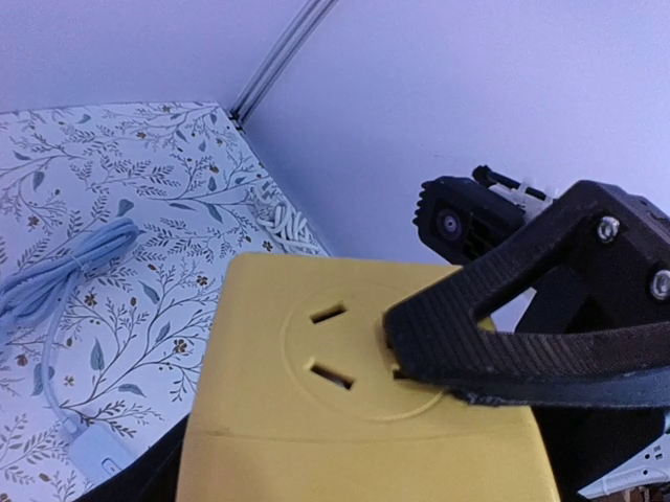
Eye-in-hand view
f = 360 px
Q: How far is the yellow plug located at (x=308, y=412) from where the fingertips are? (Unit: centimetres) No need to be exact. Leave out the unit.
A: 5
